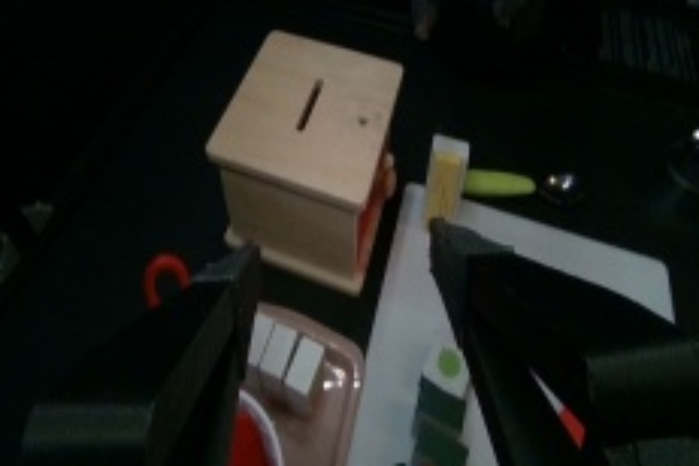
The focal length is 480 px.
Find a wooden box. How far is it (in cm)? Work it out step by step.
Pixel: (307, 155)
Opposite edges: (212, 135), (379, 180)
Span in pixels = sqrt((379 - 212)^2 + (180 - 135)^2) = 173 px
True span: about 14.6 cm
Depth = focal length * true span / span in pixels = 480 * 14.6 / 173 = 40.5 cm
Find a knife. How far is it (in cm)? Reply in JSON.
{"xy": [491, 186], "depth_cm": 50.1}
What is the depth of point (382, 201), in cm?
49.9
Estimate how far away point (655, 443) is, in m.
0.072
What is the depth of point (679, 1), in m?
0.682
